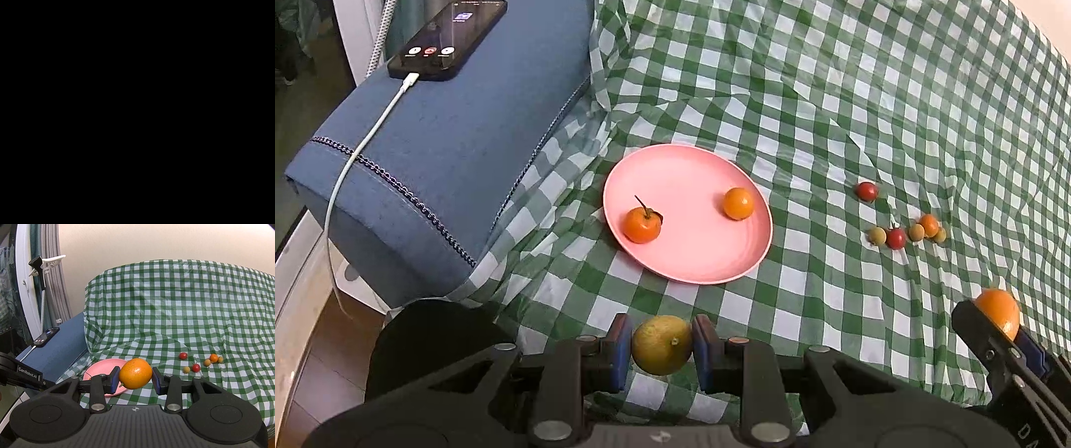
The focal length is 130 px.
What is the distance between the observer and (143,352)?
596mm

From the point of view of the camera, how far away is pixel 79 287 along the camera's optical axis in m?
1.010

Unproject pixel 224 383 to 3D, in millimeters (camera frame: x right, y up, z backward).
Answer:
(307, -152, -348)

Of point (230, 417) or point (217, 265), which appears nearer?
point (230, 417)

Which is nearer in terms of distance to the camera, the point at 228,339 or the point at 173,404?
the point at 173,404

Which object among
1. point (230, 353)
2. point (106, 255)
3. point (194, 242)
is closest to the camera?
point (230, 353)

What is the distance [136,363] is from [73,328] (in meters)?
0.541

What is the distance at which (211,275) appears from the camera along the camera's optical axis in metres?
0.619

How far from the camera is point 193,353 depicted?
531 mm

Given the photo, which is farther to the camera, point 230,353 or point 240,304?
point 240,304

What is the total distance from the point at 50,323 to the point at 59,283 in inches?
14.83

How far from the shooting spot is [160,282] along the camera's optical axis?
702 mm

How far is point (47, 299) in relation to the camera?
2.528 ft

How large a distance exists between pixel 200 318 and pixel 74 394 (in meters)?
0.725

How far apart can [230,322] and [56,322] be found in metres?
1.206

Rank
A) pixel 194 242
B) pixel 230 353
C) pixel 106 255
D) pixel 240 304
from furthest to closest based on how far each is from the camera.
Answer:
pixel 106 255, pixel 194 242, pixel 240 304, pixel 230 353

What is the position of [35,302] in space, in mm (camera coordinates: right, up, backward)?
(-883, 318, -830)

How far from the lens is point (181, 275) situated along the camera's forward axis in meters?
0.664

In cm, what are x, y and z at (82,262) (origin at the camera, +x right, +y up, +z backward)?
(-45.7, 65.7, -88.6)

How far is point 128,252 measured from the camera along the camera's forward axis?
782 millimetres

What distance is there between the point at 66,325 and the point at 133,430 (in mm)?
651

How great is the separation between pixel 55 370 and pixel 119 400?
260mm

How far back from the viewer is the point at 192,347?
22.73 inches
